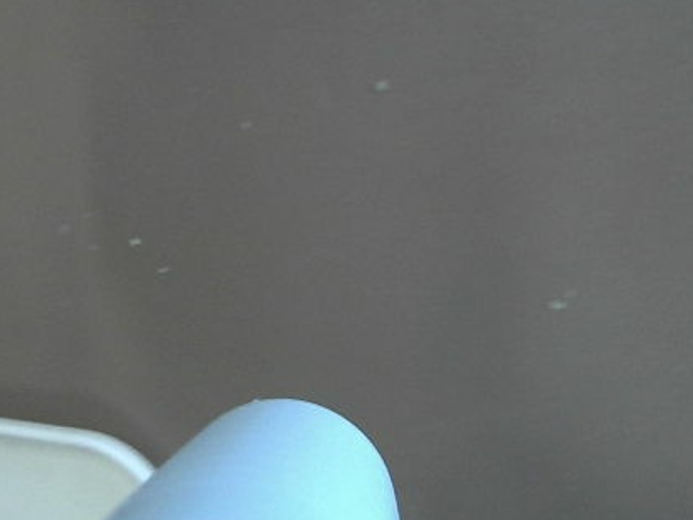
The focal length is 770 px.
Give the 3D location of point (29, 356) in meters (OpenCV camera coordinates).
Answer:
(-0.108, 0.033, 0.263)

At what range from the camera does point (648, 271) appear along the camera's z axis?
22.8cm

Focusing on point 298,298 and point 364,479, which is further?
point 298,298

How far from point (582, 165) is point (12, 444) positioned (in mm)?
209

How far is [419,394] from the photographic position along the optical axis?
245 millimetres

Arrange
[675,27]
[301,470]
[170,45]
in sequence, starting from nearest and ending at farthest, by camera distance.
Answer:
[301,470], [675,27], [170,45]

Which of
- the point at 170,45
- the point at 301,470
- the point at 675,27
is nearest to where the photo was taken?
the point at 301,470

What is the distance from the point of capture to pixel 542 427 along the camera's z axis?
240mm

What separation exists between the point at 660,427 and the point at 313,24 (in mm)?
161

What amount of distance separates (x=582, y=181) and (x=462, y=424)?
83 millimetres

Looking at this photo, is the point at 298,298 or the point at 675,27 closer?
the point at 675,27

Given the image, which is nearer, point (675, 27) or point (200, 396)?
point (675, 27)

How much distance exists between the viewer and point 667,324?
23.0 centimetres

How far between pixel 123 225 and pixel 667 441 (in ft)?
0.60

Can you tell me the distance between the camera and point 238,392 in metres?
0.25

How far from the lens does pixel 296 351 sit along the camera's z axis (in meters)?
0.25

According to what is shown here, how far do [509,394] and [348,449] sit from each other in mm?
81

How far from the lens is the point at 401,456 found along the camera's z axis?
9.78 inches

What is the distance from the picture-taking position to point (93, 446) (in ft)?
0.83

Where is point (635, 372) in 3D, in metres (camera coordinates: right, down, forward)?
(0.087, 0.034, 0.233)

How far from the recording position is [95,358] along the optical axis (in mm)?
259

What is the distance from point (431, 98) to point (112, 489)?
0.17 meters

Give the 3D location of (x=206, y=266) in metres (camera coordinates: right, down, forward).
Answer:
(-0.045, 0.002, 0.249)
